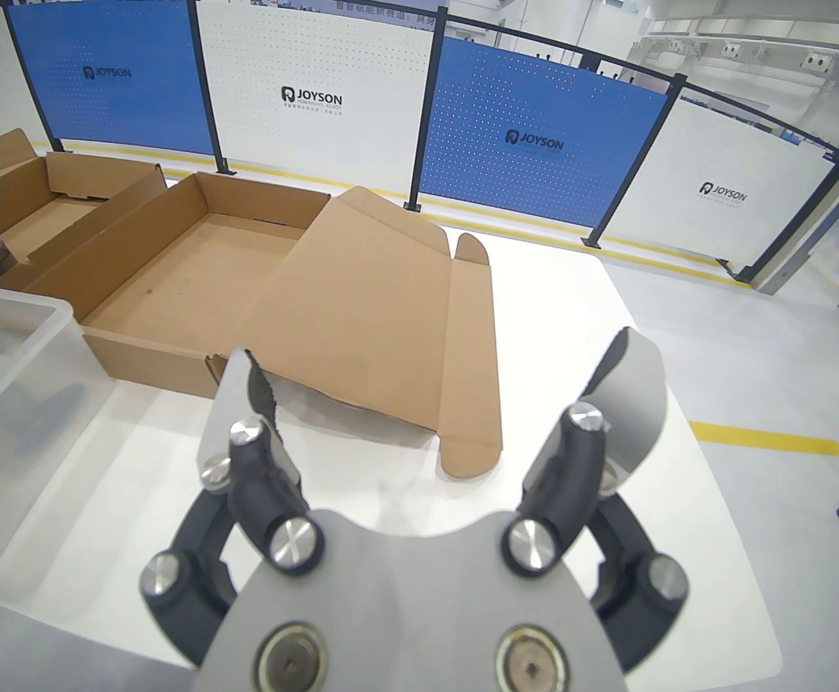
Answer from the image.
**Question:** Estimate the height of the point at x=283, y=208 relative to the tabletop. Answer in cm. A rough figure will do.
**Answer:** 3 cm

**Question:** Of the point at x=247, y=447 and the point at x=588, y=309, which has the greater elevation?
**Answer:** The point at x=247, y=447

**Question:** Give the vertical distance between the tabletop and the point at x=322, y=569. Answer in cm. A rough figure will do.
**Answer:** 21 cm

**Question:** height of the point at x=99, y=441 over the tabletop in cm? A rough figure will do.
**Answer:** 0 cm

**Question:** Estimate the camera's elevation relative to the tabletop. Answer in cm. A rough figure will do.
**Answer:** 28 cm

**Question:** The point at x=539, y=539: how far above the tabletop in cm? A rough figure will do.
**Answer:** 22 cm

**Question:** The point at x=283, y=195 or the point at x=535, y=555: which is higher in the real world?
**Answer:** The point at x=535, y=555

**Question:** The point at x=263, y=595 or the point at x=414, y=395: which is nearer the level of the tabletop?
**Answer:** The point at x=414, y=395

